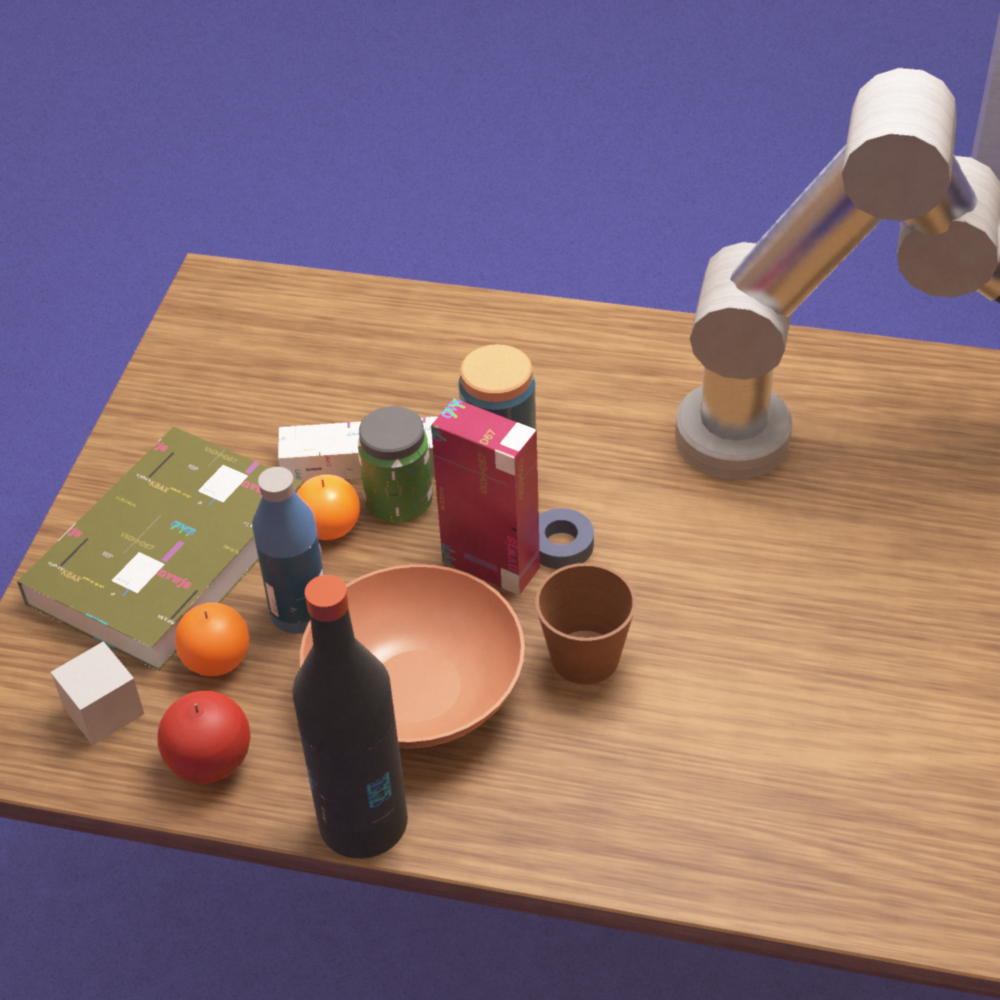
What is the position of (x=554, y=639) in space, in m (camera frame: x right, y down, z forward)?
(0.048, 0.122, 1.522)

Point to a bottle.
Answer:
(348, 731)

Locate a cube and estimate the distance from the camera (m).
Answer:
[98,693], 1.514 m

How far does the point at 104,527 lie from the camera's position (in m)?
1.67

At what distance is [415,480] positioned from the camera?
1672 millimetres

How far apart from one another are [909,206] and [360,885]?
1.10 metres

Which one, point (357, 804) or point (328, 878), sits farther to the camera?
point (328, 878)

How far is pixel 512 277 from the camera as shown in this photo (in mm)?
2898

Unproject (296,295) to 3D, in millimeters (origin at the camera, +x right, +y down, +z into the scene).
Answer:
(-228, -229, 1954)

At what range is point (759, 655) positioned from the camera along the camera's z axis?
1.59m

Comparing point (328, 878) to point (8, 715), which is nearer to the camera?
point (8, 715)

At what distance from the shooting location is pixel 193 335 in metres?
1.91

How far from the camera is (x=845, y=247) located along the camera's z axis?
1533 mm

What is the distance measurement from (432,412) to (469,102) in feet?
5.16

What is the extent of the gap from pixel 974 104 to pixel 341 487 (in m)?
1.97

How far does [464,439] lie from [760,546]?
33.2cm

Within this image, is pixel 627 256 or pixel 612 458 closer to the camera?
pixel 612 458

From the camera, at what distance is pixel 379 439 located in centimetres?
164.7

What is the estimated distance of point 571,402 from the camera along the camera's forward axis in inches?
71.68
